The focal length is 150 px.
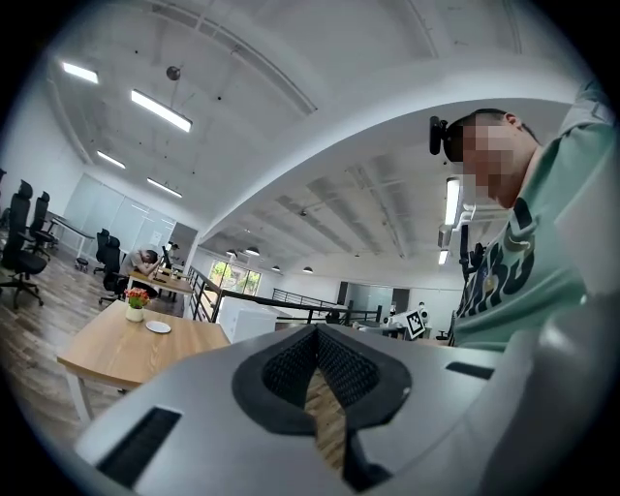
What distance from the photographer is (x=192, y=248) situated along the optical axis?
14.704 feet

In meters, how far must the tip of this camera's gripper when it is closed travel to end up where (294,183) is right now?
1.389

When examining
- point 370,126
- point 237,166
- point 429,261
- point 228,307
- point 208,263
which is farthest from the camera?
point 208,263

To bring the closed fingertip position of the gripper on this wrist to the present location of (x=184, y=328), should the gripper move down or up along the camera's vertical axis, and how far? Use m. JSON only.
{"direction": "down", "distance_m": 0.479}

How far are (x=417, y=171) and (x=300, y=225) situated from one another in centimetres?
430.3

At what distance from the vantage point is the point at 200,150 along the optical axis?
8.686 feet

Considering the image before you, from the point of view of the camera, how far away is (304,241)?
6739 millimetres

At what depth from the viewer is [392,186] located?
8.308ft

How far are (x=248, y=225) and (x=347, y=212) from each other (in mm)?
4441

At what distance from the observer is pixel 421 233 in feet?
12.039

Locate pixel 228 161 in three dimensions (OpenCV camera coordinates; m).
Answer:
(-2.031, -2.181, 2.966)

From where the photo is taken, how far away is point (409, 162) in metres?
1.911

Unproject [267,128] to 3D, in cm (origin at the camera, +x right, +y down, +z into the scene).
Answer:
(-75.4, -212.4, 204.9)

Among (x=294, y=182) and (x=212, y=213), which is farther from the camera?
(x=212, y=213)

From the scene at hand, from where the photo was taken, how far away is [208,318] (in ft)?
4.824

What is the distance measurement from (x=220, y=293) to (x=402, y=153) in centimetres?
315.0

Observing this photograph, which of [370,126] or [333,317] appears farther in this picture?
[333,317]

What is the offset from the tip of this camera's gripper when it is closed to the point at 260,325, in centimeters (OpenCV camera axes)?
(-36.4, 47.5, 81.1)

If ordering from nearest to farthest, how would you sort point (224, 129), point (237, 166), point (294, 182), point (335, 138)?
point (335, 138), point (294, 182), point (224, 129), point (237, 166)

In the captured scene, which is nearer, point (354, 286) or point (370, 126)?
point (370, 126)

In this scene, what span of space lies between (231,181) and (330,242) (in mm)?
4651

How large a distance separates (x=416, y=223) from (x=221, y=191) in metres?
5.981

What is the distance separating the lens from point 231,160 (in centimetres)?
292.9

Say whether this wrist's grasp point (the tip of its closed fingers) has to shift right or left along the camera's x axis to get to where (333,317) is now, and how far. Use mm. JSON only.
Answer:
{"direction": "right", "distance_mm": 402}

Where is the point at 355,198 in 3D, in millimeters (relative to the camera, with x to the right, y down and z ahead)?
(1076, -1284, 3393)

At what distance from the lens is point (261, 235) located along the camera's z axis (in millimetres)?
6927

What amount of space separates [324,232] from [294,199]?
1.974 metres
